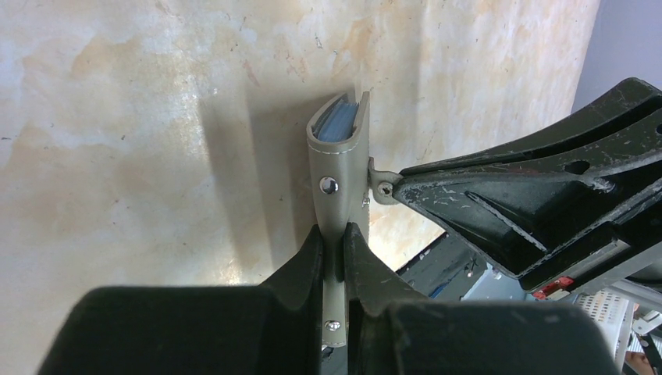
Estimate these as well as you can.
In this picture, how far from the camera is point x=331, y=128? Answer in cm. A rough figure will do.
Around 13 cm.
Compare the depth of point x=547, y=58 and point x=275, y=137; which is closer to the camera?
Point x=275, y=137 is closer to the camera.
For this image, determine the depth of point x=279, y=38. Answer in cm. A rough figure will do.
Maybe 14 cm.
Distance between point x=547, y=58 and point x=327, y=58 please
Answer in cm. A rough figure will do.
37 cm
